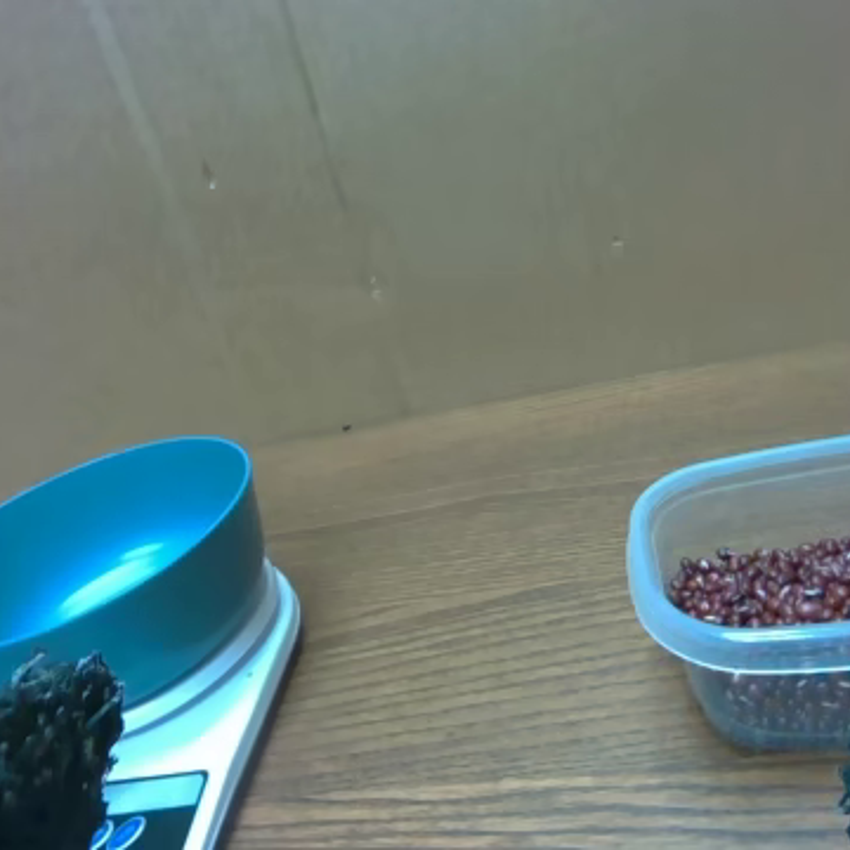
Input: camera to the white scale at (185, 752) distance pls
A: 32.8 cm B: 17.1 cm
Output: A: 32.8 cm
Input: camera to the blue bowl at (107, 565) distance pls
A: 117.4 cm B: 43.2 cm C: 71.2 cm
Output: B: 43.2 cm
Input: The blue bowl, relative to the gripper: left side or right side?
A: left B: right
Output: A: left
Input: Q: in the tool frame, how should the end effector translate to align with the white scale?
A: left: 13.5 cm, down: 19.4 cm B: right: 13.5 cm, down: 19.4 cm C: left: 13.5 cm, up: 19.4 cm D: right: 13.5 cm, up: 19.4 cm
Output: A: left: 13.5 cm, down: 19.4 cm
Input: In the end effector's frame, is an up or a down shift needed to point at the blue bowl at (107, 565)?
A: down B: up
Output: A: down
